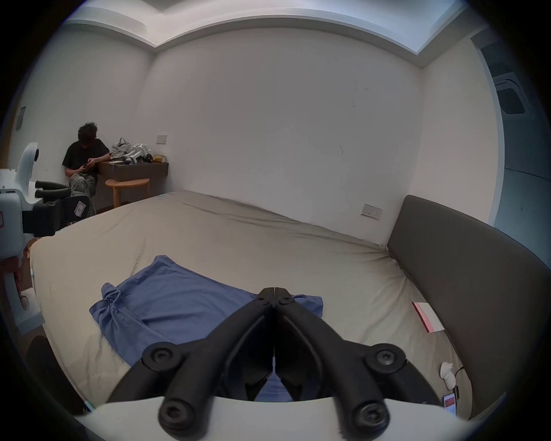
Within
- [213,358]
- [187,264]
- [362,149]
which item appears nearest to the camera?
[213,358]

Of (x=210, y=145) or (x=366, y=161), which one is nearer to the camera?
(x=366, y=161)

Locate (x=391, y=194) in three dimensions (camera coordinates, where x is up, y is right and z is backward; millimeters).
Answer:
(217, 944, -1097)

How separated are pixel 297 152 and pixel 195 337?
48.84 inches

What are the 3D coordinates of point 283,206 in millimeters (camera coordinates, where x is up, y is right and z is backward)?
(114, 62, -1314)

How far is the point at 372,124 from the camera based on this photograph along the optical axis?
977 millimetres

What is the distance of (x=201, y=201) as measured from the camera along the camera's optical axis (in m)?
1.232

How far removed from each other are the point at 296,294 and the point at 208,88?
1762 millimetres

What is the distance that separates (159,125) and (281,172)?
151.7 cm

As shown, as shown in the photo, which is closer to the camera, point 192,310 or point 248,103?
point 192,310

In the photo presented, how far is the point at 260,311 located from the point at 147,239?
787mm

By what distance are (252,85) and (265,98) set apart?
7.54 inches

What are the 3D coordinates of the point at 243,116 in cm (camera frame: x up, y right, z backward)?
(85.8, -26.2, -115.4)

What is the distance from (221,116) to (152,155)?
86.3 cm

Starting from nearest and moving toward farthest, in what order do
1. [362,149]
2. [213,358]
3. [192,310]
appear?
[213,358], [192,310], [362,149]

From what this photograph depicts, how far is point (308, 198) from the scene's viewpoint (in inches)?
49.37

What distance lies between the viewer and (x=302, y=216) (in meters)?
1.305

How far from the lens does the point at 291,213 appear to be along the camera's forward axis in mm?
1317

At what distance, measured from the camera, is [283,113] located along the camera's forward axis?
109.3 cm

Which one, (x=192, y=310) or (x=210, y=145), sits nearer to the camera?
(x=192, y=310)

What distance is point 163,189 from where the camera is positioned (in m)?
1.518

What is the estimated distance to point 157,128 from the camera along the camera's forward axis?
1.319m

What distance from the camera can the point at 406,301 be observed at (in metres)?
0.562
